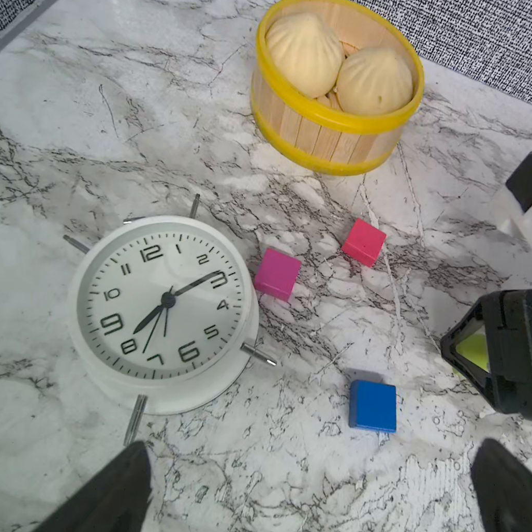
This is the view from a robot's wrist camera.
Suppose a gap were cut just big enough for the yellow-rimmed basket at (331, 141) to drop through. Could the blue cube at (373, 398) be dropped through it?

yes

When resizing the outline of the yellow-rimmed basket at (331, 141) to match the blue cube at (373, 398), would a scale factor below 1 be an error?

no

